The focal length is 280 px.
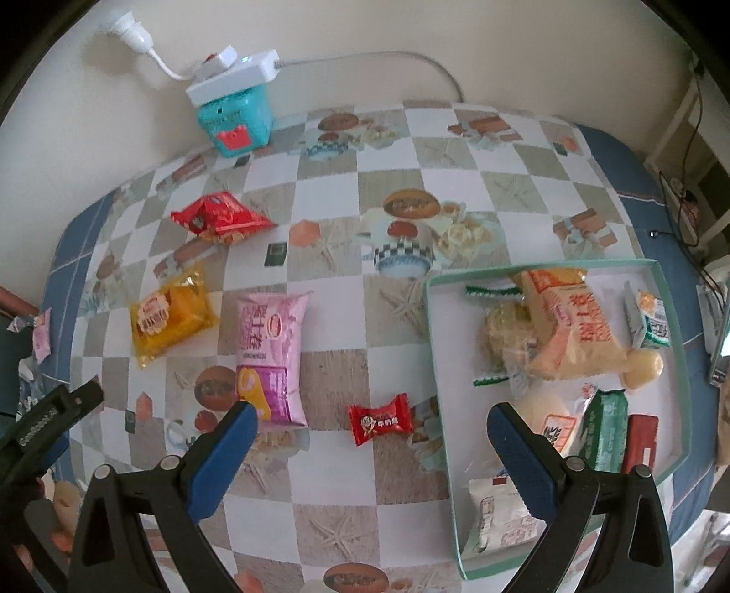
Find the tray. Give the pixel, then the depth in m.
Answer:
(440,365), 0.199 m

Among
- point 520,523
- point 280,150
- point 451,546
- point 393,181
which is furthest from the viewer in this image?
point 280,150

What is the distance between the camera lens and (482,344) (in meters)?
0.200

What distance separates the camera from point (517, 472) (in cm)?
7.4

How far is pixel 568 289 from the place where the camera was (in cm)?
14.5

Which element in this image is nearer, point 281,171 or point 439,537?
point 439,537

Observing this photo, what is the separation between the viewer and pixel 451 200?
0.245 meters

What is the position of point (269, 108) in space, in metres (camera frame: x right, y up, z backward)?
(-0.138, 0.291, -0.285)

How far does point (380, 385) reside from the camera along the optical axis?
0.662ft

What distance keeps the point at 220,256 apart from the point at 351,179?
154 mm

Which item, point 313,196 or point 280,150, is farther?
point 280,150

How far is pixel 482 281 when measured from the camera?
7.89 inches

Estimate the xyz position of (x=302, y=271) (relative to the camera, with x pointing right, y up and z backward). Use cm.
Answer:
(-5.8, 4.3, -23.3)

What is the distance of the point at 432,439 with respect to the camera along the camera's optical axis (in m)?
0.188

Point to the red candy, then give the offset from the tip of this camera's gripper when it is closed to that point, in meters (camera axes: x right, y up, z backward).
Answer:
(381,419), offset (0.006, -0.029, -0.051)

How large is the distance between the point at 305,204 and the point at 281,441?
21.7cm

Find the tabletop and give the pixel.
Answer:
[401, 319]

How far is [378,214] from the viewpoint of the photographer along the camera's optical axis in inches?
9.63

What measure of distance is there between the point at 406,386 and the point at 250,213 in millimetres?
198
